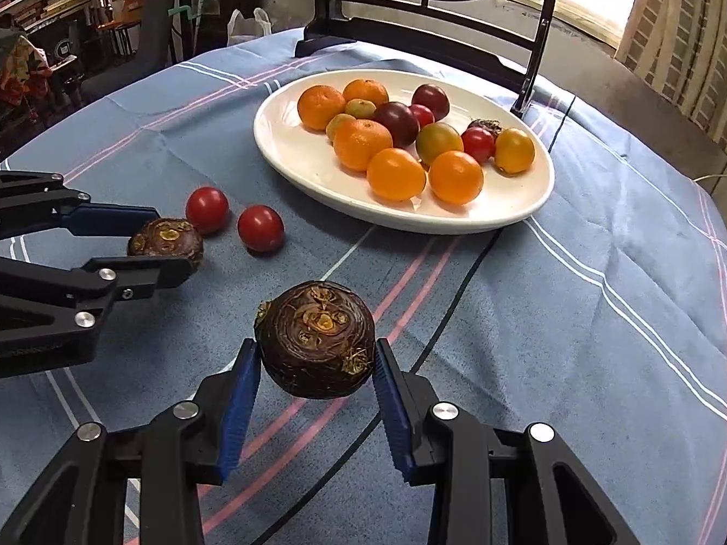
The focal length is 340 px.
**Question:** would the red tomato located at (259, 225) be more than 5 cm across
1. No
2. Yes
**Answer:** 1

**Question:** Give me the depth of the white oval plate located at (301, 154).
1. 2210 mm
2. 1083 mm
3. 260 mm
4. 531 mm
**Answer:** 3

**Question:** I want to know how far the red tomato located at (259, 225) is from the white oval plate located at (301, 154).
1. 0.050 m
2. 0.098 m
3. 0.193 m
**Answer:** 2

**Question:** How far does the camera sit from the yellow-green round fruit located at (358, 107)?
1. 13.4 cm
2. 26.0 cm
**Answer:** 2

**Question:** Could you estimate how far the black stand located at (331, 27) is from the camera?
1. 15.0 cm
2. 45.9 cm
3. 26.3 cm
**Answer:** 2

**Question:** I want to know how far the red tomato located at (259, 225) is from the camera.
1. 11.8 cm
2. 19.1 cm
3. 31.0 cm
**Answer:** 2

